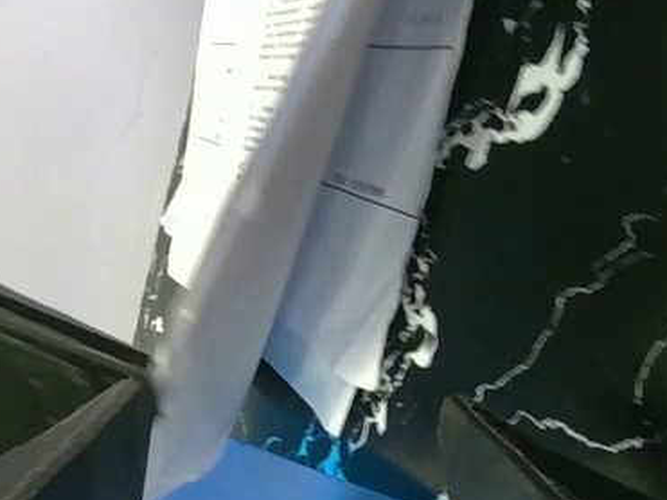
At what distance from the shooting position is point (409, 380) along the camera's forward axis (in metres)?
0.205

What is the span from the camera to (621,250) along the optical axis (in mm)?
151

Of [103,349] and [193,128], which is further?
[193,128]

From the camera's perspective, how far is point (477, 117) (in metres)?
0.193

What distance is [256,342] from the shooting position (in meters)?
0.170

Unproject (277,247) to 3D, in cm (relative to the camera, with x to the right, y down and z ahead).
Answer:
(-1.3, 0.0, 16.1)

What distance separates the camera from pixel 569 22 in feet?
0.556

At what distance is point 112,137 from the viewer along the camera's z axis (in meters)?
0.451

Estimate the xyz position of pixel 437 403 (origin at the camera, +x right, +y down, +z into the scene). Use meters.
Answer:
(0.029, 0.043, 0.194)

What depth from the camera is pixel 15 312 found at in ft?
0.492

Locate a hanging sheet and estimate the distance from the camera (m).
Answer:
(252, 238), 0.153 m

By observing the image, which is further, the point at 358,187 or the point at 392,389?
the point at 358,187

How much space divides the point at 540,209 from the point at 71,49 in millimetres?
335

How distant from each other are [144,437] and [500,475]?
7.3cm

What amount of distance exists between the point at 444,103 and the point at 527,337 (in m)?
0.072

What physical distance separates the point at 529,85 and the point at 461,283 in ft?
0.172

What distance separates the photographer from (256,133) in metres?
0.304

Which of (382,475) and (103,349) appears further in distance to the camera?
(382,475)
